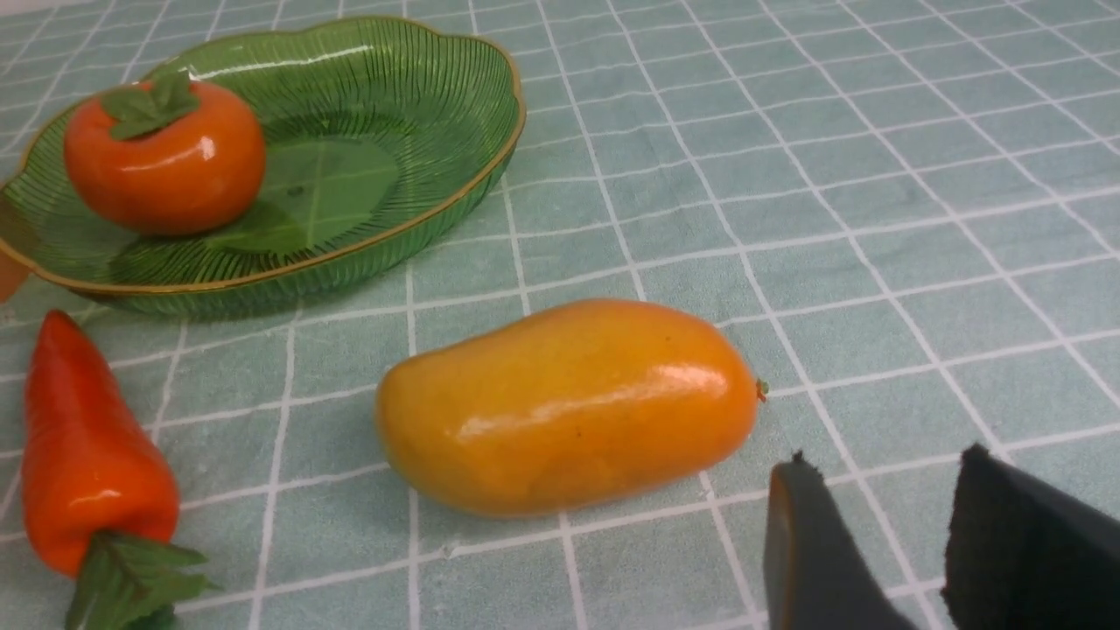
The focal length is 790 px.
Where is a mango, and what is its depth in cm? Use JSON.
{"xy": [546, 418], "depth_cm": 22.6}
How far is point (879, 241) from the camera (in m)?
0.339
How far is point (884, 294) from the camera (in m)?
0.315
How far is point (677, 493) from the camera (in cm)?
25.5
